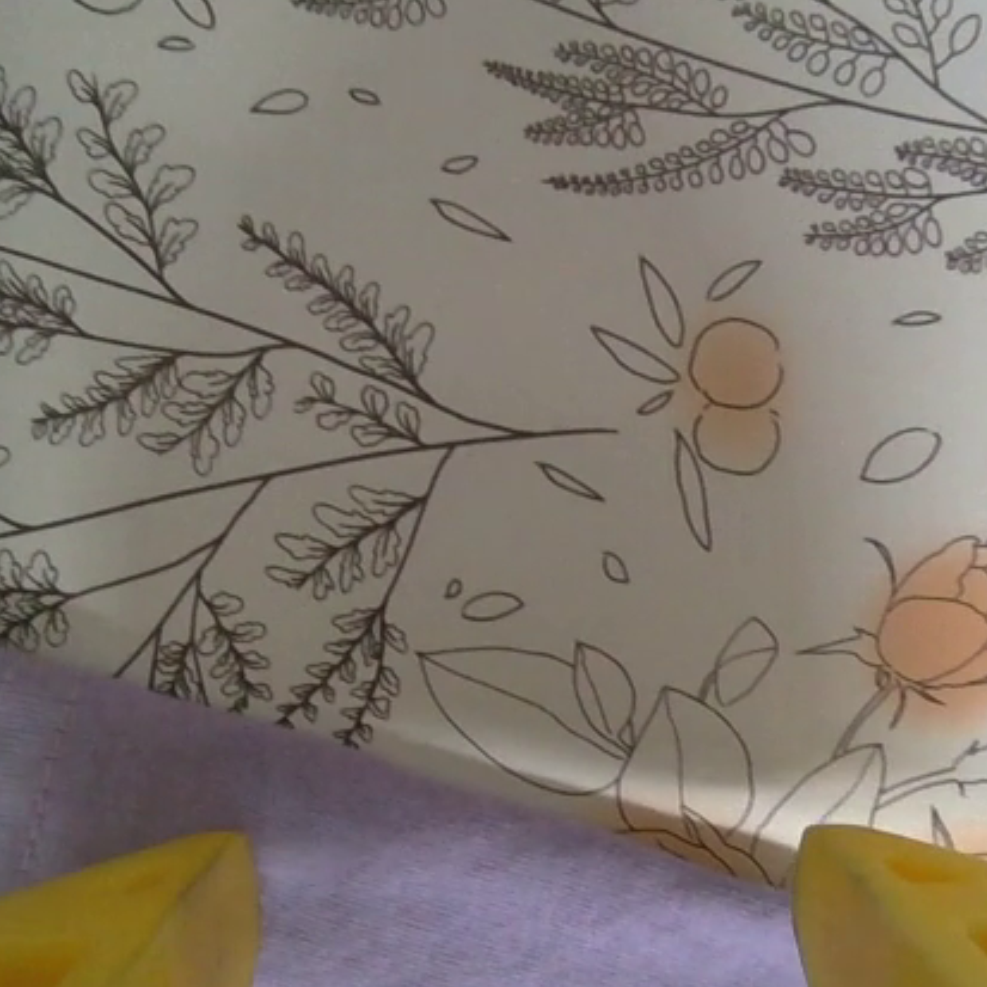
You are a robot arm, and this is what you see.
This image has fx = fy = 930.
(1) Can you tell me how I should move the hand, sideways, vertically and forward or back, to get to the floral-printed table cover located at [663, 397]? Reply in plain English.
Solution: 15 millimeters to the right, 40 millimeters up and 30 millimeters forward.
